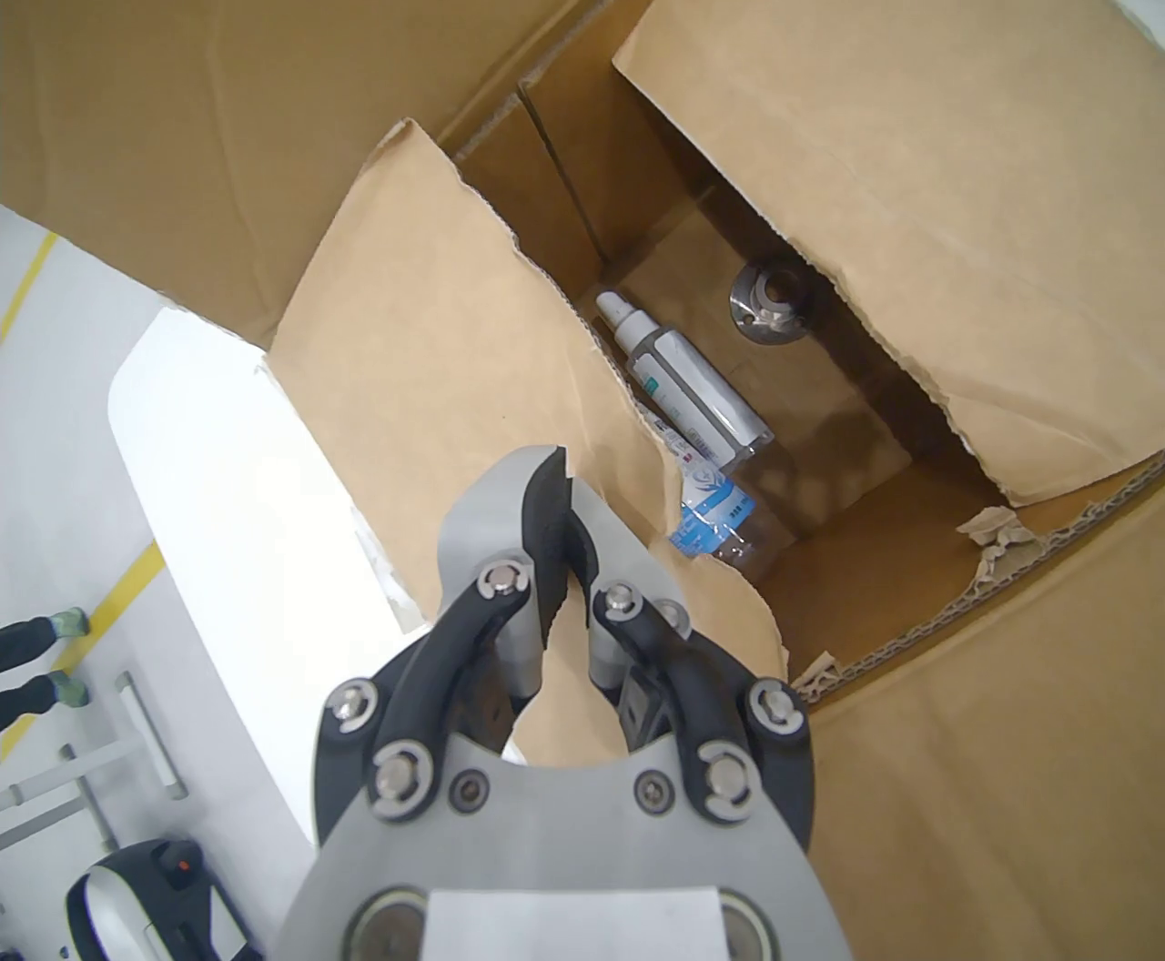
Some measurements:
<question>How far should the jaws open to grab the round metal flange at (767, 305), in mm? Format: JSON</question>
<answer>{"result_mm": 46}</answer>
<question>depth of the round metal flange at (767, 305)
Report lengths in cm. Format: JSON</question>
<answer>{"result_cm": 26.7}</answer>
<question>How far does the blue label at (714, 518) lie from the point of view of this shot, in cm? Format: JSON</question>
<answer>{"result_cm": 22.6}</answer>
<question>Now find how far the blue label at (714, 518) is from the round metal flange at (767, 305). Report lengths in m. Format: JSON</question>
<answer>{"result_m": 0.144}</answer>
